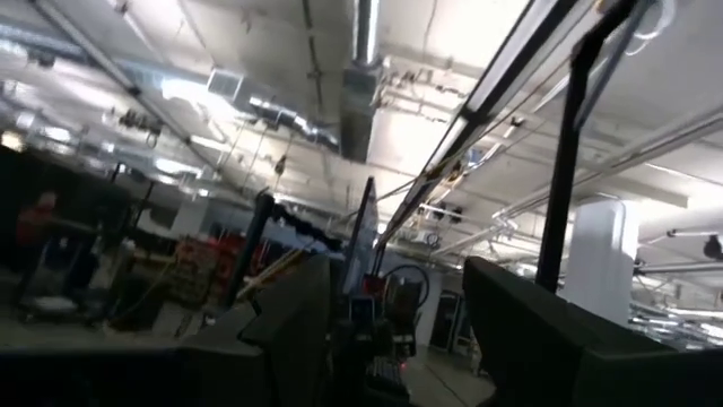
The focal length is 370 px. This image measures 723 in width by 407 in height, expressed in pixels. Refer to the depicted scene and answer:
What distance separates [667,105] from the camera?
84.15 inches

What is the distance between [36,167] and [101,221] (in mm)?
598

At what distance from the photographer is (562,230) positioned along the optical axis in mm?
625

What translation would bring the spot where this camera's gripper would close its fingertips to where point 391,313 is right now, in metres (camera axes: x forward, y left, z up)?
(0.511, -0.035, -0.162)

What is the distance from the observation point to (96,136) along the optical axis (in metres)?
3.656

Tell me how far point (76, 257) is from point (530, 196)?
3743 millimetres

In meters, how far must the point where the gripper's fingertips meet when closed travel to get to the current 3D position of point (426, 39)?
2.124

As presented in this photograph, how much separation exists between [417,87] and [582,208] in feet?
6.325

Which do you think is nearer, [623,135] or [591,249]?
[623,135]

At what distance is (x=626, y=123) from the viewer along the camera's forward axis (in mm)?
2348

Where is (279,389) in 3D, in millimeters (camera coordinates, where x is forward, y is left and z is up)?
(62, 14, -31)

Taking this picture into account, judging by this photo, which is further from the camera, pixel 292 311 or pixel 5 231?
pixel 5 231

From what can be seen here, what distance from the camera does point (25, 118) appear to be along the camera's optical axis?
342.2 cm

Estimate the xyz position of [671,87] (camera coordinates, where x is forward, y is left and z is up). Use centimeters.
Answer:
(202.0, -171.4, 66.5)

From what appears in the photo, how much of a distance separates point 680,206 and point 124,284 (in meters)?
4.418

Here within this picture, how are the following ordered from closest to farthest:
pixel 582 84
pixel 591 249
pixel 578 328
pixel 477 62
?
pixel 578 328 < pixel 582 84 < pixel 477 62 < pixel 591 249

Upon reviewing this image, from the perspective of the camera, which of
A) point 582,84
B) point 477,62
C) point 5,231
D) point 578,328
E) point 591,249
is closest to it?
point 578,328

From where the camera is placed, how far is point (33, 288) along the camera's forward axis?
2.418 meters

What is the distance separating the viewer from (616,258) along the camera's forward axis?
2.841m

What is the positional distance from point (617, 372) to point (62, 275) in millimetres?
3299

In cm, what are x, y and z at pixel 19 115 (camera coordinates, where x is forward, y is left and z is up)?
(340.5, 324.4, 85.3)

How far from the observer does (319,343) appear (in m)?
0.089

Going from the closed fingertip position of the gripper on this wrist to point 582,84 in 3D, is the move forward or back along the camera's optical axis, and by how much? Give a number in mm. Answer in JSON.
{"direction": "forward", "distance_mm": 542}

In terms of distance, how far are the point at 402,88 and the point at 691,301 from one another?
12.424 feet

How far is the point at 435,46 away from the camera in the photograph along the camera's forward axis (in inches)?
79.76

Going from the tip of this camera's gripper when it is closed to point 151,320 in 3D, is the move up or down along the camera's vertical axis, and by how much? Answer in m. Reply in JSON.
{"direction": "down", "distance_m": 0.856}

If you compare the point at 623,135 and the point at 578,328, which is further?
the point at 623,135
